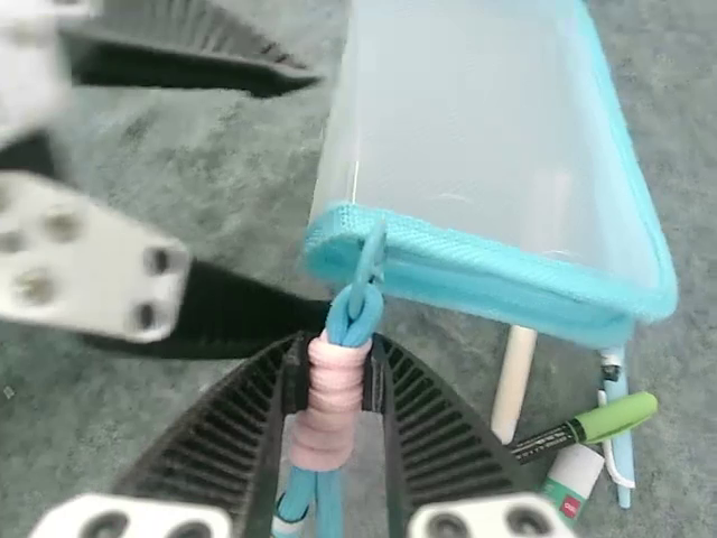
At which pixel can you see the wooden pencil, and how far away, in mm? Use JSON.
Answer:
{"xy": [515, 380], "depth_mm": 249}

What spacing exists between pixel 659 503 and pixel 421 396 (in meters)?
0.231

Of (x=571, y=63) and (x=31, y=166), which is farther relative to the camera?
(x=571, y=63)

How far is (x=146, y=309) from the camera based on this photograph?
9.3 centimetres

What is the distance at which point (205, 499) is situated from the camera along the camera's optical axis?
78mm

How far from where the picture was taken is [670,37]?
0.964ft

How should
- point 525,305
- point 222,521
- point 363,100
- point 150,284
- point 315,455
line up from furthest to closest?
point 363,100
point 525,305
point 315,455
point 150,284
point 222,521

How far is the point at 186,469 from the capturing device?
0.083m

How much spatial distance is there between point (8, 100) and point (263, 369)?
0.231ft

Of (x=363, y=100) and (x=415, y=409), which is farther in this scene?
(x=363, y=100)

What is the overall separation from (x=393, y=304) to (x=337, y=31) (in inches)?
5.54

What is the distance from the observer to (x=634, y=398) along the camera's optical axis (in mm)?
254

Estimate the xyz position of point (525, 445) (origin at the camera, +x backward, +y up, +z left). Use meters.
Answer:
(-0.250, -0.087, -0.077)

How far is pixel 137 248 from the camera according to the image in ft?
0.295

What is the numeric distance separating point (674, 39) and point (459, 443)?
0.307m

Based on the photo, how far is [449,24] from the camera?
0.262m

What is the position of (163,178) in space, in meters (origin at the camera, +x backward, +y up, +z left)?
(-0.236, 0.042, 0.096)

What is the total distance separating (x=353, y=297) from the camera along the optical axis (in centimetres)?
12.4
